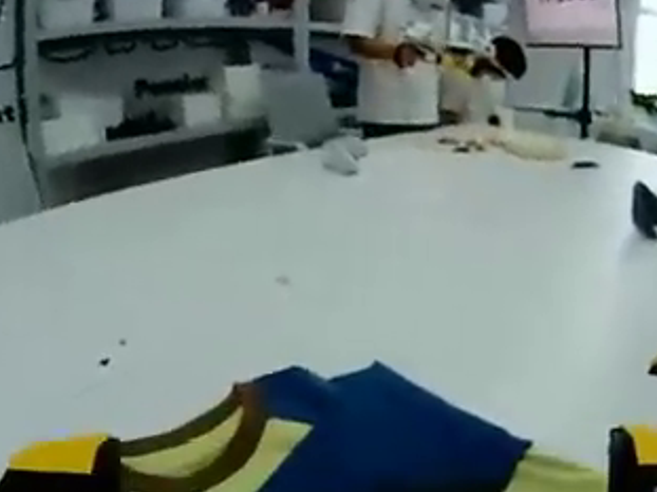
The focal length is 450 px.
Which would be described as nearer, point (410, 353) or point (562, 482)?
point (562, 482)

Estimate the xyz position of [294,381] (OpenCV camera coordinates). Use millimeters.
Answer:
(-15, 61, 195)

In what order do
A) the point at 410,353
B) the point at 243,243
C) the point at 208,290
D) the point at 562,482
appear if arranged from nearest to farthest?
the point at 562,482, the point at 410,353, the point at 208,290, the point at 243,243

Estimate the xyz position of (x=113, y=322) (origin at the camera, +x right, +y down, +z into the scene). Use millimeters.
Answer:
(-171, 60, 323)

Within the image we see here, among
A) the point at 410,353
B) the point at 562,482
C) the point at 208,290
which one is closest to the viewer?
the point at 562,482

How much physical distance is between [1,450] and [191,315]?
0.19 m

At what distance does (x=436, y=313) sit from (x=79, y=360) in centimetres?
26.5

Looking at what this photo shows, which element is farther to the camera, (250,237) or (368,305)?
(250,237)

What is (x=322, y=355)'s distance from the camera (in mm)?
214

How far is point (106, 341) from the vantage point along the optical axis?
30.4 cm

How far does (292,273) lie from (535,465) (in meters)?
0.19

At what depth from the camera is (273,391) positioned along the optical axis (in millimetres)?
195

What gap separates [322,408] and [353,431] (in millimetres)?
20

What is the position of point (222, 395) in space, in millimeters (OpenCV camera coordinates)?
(-54, 76, 215)

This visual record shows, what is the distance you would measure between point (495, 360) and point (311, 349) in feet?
0.30

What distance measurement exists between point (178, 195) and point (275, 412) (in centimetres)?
37.9

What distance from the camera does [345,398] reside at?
17.7 centimetres

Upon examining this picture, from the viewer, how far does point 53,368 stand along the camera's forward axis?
303 mm

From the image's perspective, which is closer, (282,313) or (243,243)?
(282,313)

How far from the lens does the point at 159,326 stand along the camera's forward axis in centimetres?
29.3

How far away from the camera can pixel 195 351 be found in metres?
0.25

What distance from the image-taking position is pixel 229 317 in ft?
0.88

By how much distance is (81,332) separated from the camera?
13.08 inches
